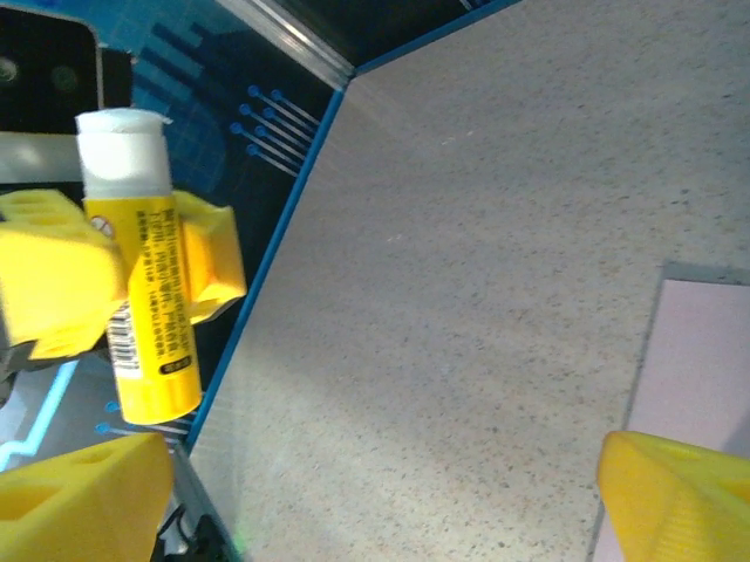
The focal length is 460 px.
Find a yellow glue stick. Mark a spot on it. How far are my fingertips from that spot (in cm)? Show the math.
Where the fingertips would meet: pixel (383, 456), depth ≈ 9.3 cm
Yellow glue stick: pixel (129, 201), depth ≈ 13.0 cm
Forward = object depth - fingertip depth = 13.0 - 9.3 = 3.7 cm
Right of the fingertips ≈ -7.2 cm
Down from the fingertips ≈ -5.9 cm
Distance = √(forward² + right² + down²) = √(3.7² + (-7.2)² + (-5.9)²) = 10.0 cm
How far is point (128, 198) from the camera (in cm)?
13.0
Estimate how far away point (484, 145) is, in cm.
46.9
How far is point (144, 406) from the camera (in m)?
0.14
